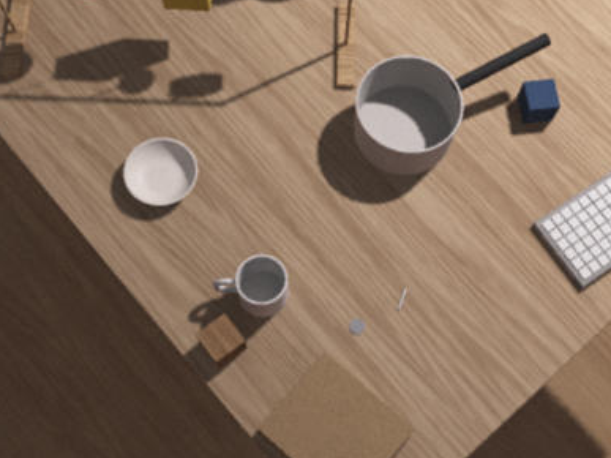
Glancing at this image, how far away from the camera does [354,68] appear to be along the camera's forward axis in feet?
5.089

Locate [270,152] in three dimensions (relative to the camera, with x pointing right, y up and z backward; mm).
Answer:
(-56, 125, -1510)

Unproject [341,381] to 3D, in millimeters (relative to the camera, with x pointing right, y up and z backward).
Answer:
(54, -226, -1361)

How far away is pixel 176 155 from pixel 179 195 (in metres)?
0.070

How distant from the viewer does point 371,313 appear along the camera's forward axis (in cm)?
142.1

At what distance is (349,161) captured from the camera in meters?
1.506

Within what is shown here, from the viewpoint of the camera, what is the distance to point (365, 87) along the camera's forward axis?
1487mm

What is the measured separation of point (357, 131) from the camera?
1477 mm

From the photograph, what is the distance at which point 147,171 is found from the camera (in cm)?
149.3

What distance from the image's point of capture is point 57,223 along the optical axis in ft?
8.116

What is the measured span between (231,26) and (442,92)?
1.253 ft

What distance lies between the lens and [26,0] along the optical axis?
5.201 feet

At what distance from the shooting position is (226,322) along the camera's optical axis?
1362 mm

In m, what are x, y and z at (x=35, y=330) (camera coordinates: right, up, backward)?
(-0.680, -0.258, -2.378)
